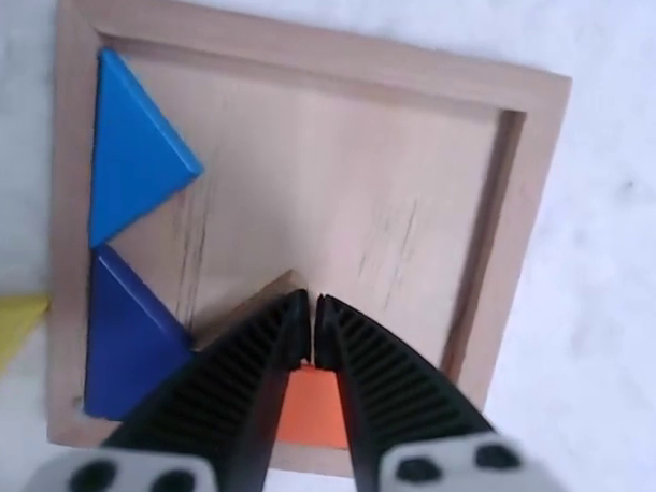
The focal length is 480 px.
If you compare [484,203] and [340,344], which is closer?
[340,344]

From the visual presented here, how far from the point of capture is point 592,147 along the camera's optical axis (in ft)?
0.43

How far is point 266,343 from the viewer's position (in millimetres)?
111

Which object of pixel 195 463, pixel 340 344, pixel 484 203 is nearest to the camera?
pixel 195 463

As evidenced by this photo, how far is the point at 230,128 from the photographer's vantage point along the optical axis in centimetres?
12.7

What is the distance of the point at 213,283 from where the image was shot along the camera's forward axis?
0.14m

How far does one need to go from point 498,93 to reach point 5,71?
0.12 metres

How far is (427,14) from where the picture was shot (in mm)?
124

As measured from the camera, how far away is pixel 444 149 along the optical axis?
0.418 feet

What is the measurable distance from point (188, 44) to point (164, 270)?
0.191ft

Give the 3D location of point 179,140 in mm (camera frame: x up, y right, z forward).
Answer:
(27, -37, 124)

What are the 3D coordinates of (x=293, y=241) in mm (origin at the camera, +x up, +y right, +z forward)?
(1, -10, 134)

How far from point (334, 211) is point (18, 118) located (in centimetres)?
8.4

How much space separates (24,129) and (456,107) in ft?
0.36

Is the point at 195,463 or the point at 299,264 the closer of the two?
the point at 195,463

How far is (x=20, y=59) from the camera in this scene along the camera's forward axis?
0.12 m

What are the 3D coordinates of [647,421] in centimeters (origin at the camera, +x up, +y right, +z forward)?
(-5.5, 10.0, 14.8)

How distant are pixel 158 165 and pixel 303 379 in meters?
0.07

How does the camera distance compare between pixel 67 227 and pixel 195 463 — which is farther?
pixel 67 227

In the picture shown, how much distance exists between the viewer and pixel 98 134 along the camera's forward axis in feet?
0.39

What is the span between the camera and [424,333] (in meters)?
0.14

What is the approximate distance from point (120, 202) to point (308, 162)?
1.89 inches

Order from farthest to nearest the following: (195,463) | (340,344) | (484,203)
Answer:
(484,203) > (340,344) > (195,463)
